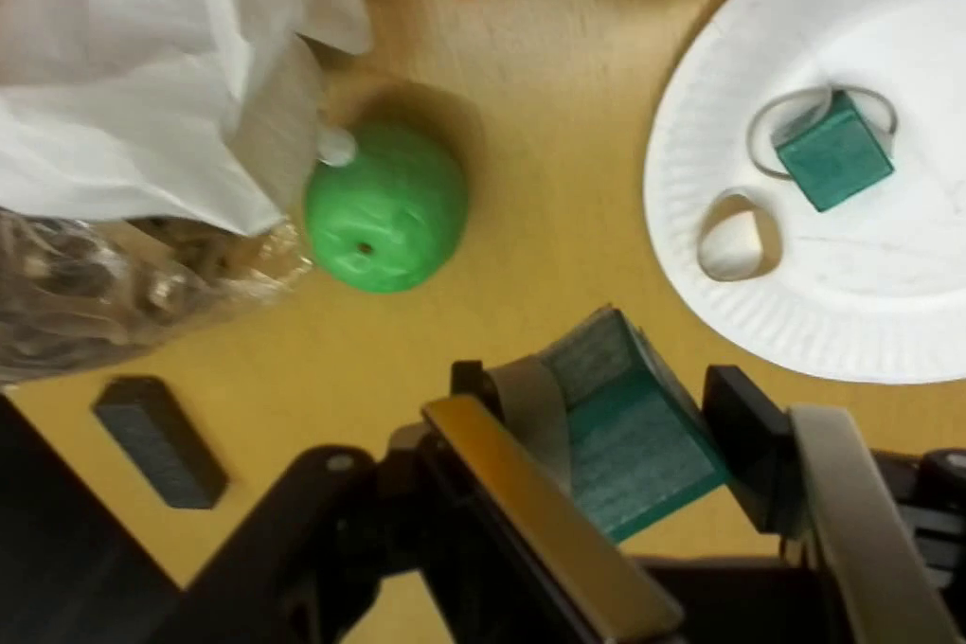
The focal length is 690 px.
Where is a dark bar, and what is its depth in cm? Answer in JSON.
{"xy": [160, 444], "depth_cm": 55.6}
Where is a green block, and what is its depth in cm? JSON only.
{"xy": [648, 465], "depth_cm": 14.6}
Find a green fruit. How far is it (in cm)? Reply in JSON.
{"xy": [387, 212], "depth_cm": 32.0}
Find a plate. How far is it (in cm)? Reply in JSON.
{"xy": [951, 313], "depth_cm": 33.7}
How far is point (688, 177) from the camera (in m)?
0.324
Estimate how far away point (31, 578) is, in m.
0.740
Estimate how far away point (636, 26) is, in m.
0.297
